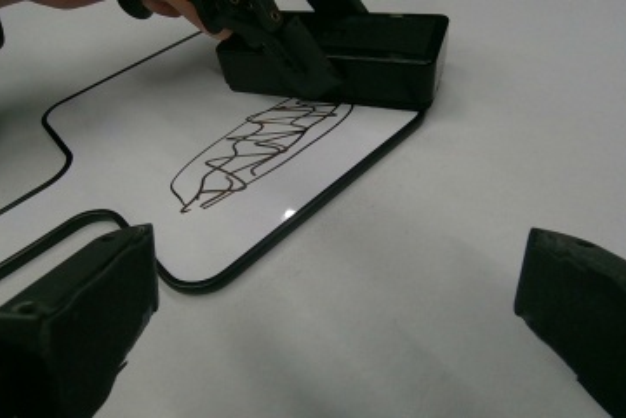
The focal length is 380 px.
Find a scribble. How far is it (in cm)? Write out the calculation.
Pixel: (277, 133)
Edges: (177, 199), (322, 103)
Size in pixels = √((322 − 177)² + (199 − 103)²) = 174 px
Physical size ≈ 9.8 cm
Distance from the camera = focal length × physical size ÷ size in pixels = 380 × 9.8 ÷ 174 = 21.4 cm
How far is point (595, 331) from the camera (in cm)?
6.7
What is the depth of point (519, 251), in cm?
14.6
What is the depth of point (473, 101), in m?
0.206
